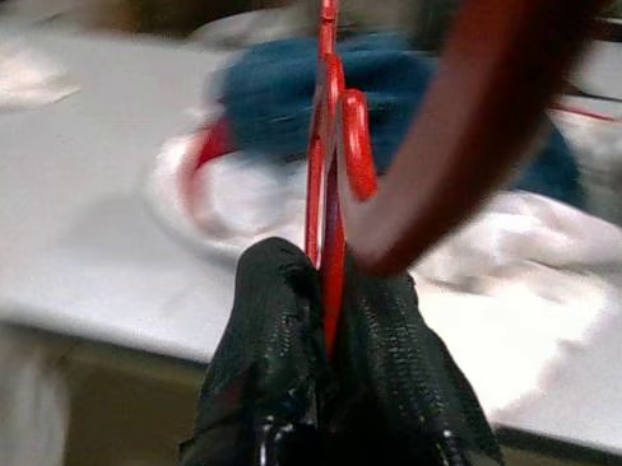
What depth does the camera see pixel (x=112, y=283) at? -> Roughly 33.3 centimeters.
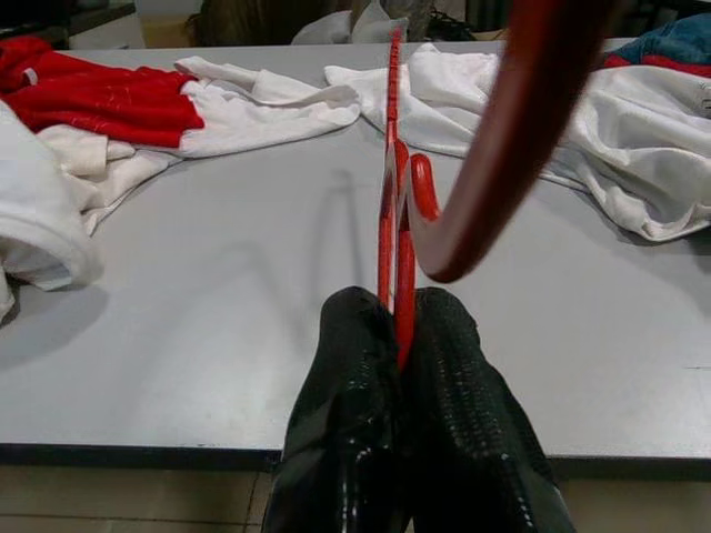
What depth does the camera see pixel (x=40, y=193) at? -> Roughly 21.7 centimeters.
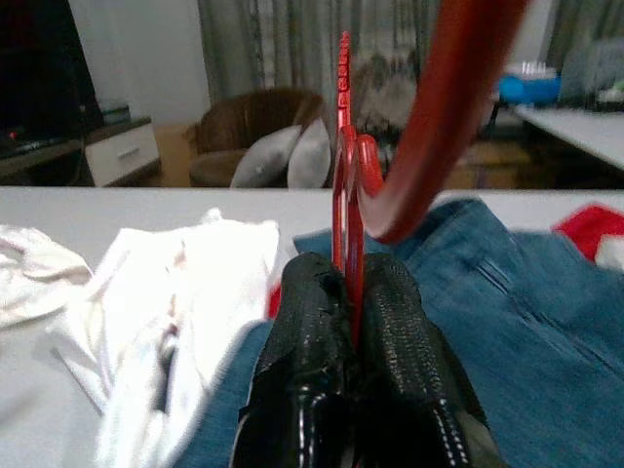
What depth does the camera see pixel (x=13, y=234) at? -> Roughly 50.9 centimeters.
